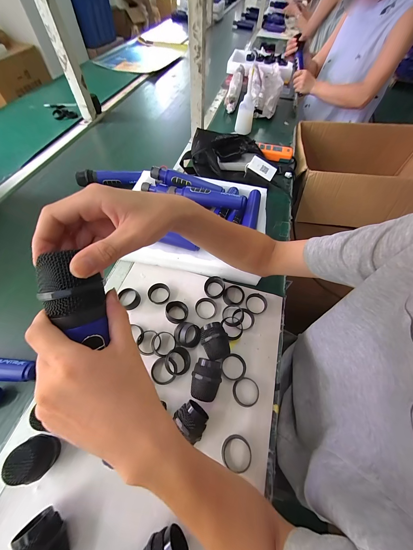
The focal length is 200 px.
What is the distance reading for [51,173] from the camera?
70.6 centimetres

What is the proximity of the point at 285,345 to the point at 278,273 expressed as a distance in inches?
10.63

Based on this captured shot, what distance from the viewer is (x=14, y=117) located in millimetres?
802

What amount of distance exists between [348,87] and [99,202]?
3.920ft

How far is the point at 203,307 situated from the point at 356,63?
1.228 meters

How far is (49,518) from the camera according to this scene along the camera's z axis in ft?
0.794

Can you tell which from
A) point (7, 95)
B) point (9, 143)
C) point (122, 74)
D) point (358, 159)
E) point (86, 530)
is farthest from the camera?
point (7, 95)

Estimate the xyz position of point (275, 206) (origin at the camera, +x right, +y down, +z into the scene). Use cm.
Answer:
(20.2, -20.0, 58.5)

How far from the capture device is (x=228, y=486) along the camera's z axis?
0.625 ft

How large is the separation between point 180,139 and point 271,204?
0.623 meters

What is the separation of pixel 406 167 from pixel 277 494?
136.7 centimetres

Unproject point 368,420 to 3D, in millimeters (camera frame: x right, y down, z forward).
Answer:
(239, 215, 296)

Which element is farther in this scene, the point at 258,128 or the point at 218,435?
the point at 258,128

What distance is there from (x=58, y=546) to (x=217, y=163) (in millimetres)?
813

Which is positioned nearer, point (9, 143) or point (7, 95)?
point (9, 143)

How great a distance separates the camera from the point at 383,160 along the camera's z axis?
94.0cm

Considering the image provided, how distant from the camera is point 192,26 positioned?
552 millimetres

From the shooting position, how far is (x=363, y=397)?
31.0cm

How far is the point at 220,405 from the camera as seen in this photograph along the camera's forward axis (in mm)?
331

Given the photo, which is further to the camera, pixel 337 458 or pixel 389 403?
pixel 337 458

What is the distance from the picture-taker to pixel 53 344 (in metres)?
0.143

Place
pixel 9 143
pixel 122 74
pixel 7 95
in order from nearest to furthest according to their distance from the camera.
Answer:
pixel 9 143 → pixel 122 74 → pixel 7 95

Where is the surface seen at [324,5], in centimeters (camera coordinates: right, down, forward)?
(96.3, -219.4, 163.3)
